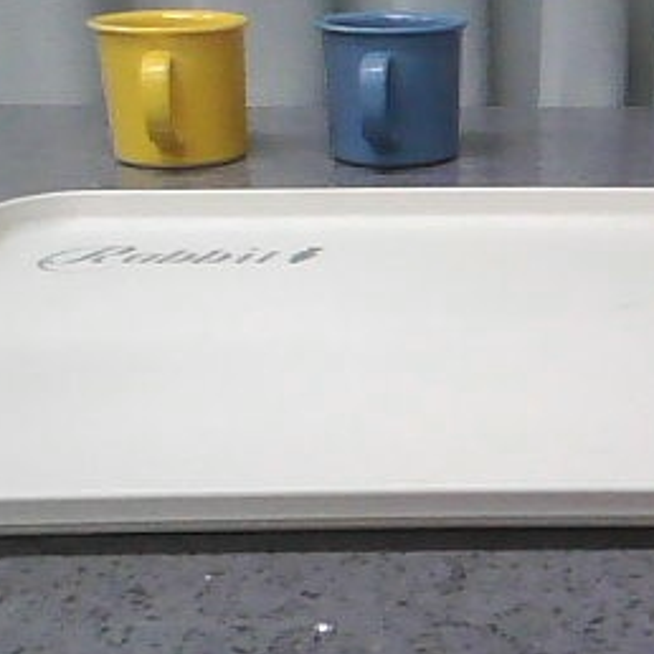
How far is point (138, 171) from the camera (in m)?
0.612
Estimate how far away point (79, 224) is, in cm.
50.3
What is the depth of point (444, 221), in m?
0.508
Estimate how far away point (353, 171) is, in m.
0.617
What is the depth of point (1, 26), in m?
0.757
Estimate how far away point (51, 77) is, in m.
0.769
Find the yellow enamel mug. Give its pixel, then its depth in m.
(178, 79), 0.590 m
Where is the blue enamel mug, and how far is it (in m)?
(394, 77), 0.593 m
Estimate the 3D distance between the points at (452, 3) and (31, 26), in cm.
25.6
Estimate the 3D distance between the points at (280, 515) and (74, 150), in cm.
59.4
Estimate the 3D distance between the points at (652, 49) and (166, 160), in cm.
36.0
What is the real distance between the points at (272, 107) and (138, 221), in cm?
29.6
